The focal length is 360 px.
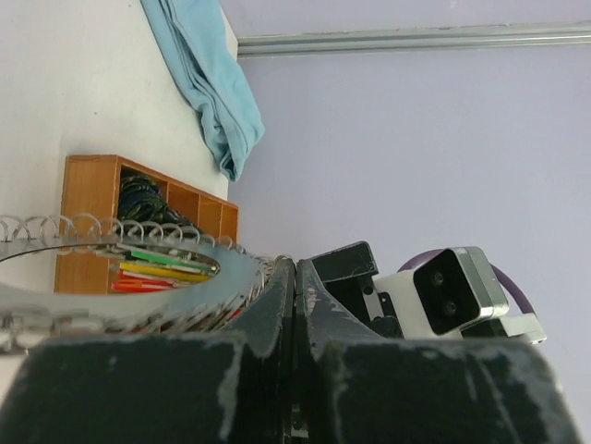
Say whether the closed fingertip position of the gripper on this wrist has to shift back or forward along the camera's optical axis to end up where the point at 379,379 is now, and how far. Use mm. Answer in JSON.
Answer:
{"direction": "back", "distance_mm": 117}

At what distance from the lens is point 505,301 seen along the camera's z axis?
0.192 m

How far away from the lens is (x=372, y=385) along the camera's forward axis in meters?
0.032

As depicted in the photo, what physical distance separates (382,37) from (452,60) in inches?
6.11

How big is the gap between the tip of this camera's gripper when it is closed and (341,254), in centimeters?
7.3

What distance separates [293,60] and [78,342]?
0.861 metres

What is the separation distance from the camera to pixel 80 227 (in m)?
0.299

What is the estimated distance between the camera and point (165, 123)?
0.474m

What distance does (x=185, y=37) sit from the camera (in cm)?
46.2

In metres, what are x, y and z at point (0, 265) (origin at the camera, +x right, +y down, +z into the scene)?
(-0.212, 0.031, 0.251)

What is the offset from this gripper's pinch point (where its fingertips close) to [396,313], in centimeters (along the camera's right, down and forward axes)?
(6.1, 3.7, 7.1)

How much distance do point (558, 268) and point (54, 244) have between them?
79.0cm

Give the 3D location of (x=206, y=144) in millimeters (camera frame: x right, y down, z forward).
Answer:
(-160, -129, 607)

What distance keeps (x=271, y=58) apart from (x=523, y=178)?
23.34 inches

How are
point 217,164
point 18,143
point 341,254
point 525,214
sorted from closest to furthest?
point 341,254 → point 18,143 → point 217,164 → point 525,214

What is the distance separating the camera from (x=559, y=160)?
0.702 m

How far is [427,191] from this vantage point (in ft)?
2.393

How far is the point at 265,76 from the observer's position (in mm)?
814

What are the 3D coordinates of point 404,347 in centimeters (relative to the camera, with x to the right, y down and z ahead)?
(1.0, 1.2, 3.4)

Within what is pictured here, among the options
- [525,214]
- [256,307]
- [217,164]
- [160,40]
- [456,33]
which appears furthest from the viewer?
[456,33]

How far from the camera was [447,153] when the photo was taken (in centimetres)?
73.5

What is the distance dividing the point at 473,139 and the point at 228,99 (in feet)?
1.621

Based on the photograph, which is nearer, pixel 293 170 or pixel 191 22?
pixel 191 22

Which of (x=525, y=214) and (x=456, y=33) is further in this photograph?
(x=456, y=33)

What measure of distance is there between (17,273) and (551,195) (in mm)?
825

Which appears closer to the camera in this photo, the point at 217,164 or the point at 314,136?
the point at 217,164

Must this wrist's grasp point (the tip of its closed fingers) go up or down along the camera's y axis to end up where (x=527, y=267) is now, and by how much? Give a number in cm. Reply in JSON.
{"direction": "down", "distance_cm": 6.9}
